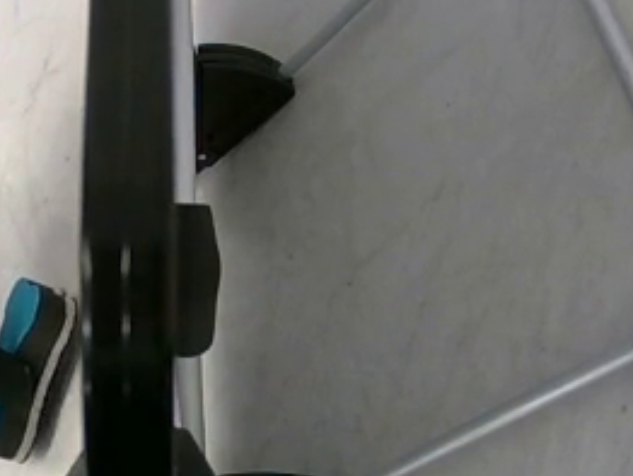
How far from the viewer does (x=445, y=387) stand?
0.746 ft

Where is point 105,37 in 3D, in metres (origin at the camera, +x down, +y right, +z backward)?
(-0.017, -0.018, -0.081)

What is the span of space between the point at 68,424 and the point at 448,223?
190 millimetres

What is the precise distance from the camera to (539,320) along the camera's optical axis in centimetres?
21.6

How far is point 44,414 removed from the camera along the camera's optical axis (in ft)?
1.25

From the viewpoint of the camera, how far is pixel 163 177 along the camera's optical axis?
0.08 metres

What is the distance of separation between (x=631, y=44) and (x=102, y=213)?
0.583 feet

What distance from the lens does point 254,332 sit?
0.29 meters

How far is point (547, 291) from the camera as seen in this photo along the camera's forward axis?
0.22 metres

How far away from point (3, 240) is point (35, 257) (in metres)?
0.05

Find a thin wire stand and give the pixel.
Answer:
(612, 47)

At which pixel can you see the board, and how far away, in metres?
(141,114), 0.078 metres

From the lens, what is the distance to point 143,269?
7.3cm

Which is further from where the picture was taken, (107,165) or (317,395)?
(317,395)

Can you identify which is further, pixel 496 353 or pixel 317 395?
pixel 317 395

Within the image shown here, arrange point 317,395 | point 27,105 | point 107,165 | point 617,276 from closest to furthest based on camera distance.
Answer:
point 107,165, point 617,276, point 317,395, point 27,105

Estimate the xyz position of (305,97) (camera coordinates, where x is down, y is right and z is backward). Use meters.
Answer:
(-0.044, -0.004, -0.314)

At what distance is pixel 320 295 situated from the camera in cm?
27.3

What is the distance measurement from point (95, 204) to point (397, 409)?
0.17 meters
